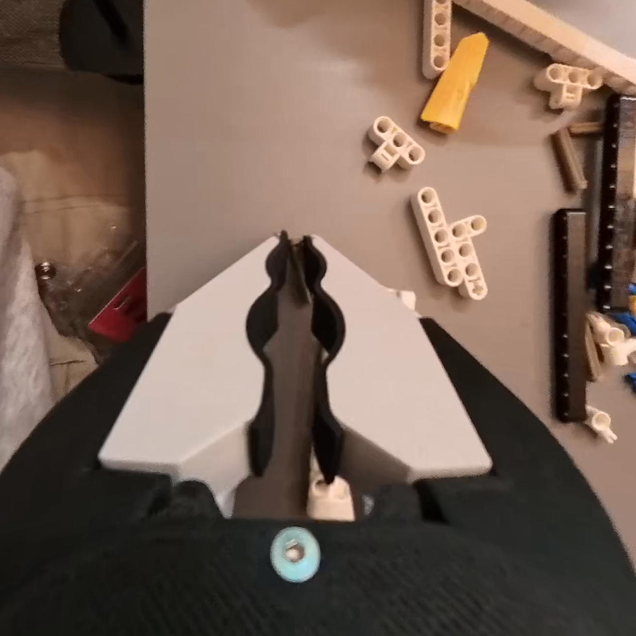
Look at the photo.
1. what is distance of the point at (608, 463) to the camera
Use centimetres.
18.7 centimetres.
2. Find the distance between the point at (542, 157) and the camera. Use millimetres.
166 millimetres.
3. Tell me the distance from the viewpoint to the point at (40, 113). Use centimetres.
21.5 centimetres.
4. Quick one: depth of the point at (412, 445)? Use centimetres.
7.1 centimetres.
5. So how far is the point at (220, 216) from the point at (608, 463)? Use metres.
0.191 metres.
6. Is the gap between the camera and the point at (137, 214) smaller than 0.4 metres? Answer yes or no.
Yes.
